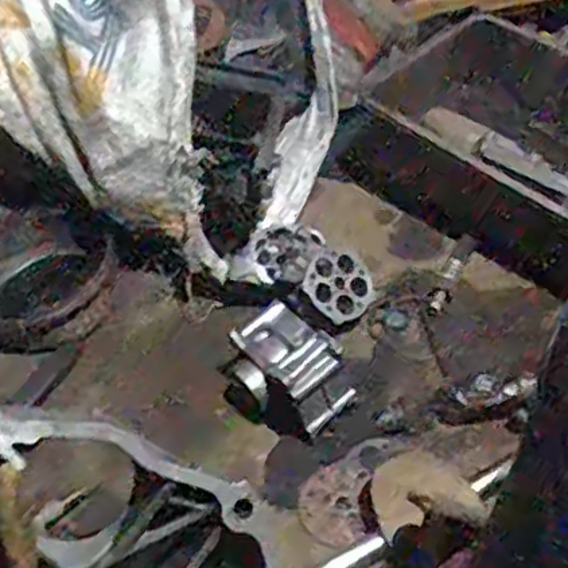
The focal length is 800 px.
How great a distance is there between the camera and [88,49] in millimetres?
887

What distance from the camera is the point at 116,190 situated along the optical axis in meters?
0.920

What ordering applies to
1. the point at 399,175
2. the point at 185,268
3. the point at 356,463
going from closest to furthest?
1. the point at 356,463
2. the point at 185,268
3. the point at 399,175

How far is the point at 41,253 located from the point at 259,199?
0.919 feet

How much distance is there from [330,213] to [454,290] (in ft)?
0.604

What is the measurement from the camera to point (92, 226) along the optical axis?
954 mm

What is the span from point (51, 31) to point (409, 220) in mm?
498

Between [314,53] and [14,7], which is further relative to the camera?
[314,53]

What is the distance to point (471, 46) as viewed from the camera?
1.040 m

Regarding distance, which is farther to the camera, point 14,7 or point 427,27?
point 427,27

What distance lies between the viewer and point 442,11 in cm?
106.7

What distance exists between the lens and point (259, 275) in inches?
37.06

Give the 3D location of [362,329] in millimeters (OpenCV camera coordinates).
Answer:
(92, 52, 930)

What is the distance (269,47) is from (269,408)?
456 millimetres

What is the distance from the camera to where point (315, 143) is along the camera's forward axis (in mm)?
1040

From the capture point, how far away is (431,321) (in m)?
0.946

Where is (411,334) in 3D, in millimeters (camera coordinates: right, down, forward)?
(148, 59, 933)

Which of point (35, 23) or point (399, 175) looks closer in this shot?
point (35, 23)

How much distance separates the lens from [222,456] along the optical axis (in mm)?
853

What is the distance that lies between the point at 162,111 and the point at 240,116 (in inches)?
6.21

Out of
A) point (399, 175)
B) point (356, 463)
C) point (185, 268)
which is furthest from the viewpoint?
point (399, 175)

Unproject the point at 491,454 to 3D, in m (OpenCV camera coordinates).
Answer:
(0.206, 0.169, 0.797)

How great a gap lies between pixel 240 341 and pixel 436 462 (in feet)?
0.787
